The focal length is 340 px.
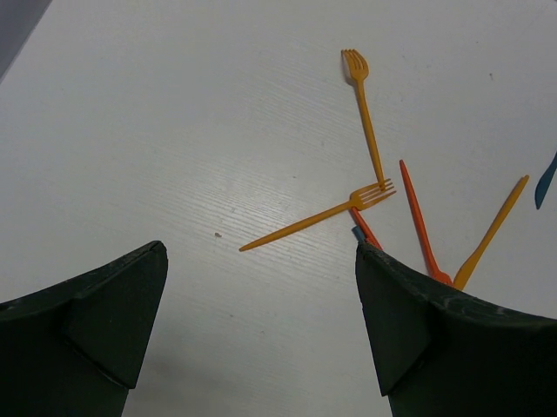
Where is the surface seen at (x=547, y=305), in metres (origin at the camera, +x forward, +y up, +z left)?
(0.392, -0.109, -0.320)

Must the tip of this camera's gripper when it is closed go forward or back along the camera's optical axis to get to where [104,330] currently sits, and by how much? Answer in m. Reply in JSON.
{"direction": "back", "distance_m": 0.054}

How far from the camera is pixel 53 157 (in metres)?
0.326

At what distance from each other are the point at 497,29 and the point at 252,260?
451 millimetres

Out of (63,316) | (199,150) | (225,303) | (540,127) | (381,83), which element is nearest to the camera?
(63,316)

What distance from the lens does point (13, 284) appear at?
0.987 feet

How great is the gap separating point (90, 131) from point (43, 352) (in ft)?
1.037

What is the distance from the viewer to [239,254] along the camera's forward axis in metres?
0.340

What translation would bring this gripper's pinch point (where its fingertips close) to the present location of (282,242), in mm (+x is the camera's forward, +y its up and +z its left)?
(200, -15, -16)

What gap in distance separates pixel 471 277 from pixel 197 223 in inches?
12.11

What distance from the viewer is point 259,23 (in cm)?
39.2

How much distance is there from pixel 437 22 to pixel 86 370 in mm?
524

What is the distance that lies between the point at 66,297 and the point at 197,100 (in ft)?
1.022

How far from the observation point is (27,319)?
0.218 ft

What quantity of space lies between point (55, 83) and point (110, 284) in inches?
13.04

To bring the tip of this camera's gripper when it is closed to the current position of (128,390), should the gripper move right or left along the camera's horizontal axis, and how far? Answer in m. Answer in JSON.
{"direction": "left", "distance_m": 0.042}

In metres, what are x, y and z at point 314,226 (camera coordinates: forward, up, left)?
(0.359, -0.015, -0.045)

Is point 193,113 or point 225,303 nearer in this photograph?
point 225,303

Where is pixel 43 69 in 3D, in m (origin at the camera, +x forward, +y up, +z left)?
(0.340, 0.143, 0.229)

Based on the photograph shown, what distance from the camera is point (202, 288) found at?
0.328 m

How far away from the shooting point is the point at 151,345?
0.311 m

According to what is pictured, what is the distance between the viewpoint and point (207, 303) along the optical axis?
0.326 m

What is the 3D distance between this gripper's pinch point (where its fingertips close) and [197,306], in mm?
200

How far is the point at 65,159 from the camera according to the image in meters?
0.327

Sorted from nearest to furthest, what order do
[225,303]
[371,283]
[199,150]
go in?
1. [371,283]
2. [225,303]
3. [199,150]

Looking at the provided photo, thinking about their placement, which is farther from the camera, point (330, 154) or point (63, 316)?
point (330, 154)

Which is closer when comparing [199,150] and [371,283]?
[371,283]
